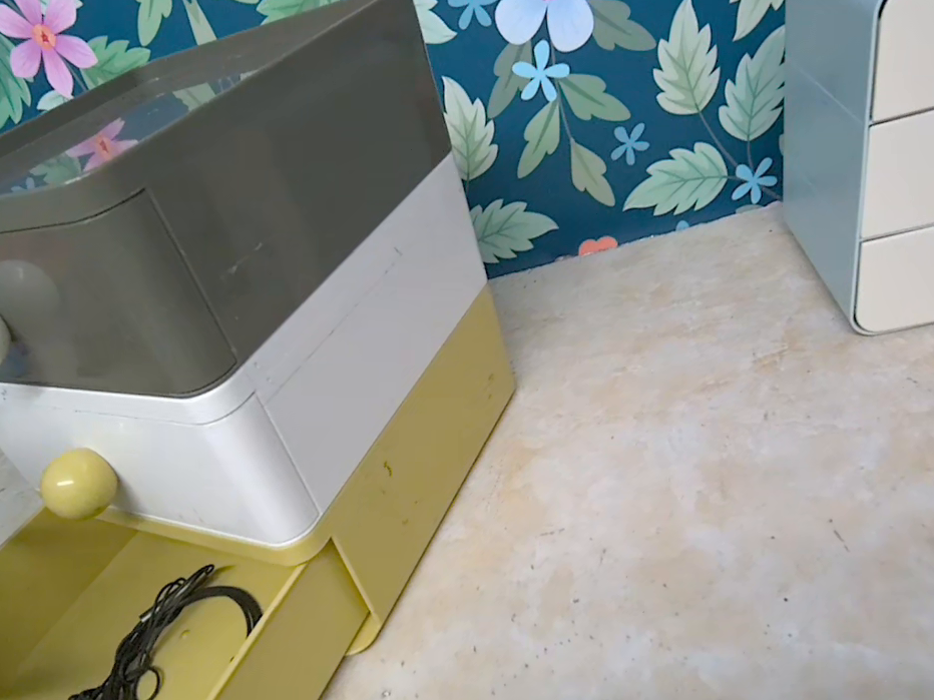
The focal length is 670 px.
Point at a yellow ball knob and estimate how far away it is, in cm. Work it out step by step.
Pixel: (81, 481)
Edges: (52, 511), (104, 459)
Size in pixels = sqrt((104 - 52)**2 + (511 - 459)**2) = 74 px
True size ~ 2.9 cm
Depth = focal length * true size / size in pixels = 670 * 2.9 / 74 = 26.3 cm
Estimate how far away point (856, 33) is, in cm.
30.6
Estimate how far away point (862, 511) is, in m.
0.291
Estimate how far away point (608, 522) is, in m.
0.327
